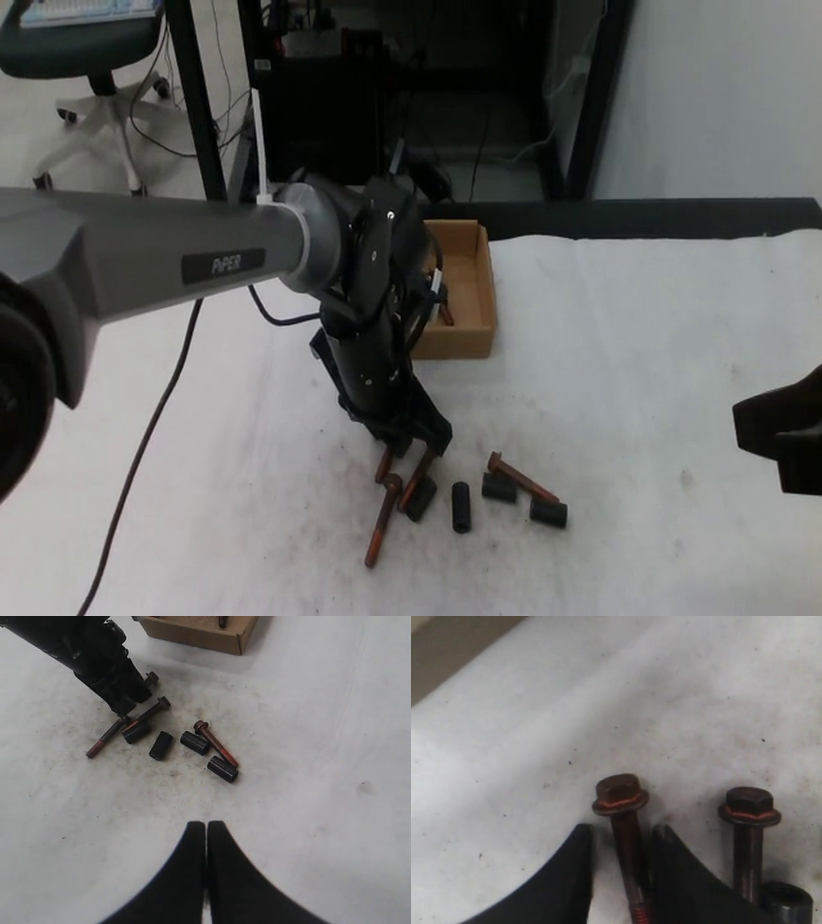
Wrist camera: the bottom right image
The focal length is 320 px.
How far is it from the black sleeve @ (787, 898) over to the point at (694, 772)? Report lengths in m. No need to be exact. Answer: Looks like 0.06 m.
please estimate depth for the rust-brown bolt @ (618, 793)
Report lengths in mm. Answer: 105 mm from the camera.
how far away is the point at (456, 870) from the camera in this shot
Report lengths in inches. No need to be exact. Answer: Roughly 5 in from the viewpoint.
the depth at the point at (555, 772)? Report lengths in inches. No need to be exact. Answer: The point at (555, 772) sits about 5 in away.
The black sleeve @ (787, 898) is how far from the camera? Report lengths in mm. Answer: About 115 mm.
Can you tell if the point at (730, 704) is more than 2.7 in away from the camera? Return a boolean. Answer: true
